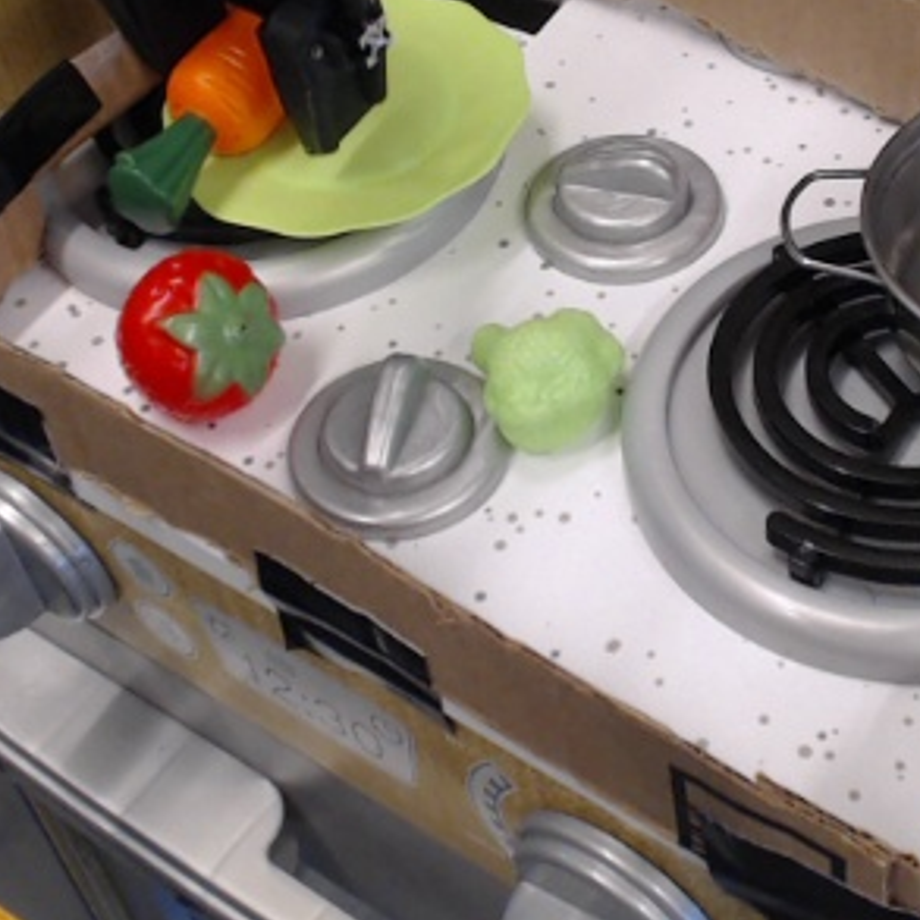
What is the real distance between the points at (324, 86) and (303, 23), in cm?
2.0
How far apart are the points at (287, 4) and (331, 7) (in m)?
0.01
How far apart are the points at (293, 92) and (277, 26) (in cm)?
2.0
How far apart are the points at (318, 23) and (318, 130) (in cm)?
3.4
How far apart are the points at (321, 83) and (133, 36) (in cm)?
7.0
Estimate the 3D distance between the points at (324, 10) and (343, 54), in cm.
1.1
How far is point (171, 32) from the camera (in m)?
0.50
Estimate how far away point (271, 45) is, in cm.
44.4
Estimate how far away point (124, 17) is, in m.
0.49
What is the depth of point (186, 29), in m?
0.51
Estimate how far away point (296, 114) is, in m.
0.47
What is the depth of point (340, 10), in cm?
43.7
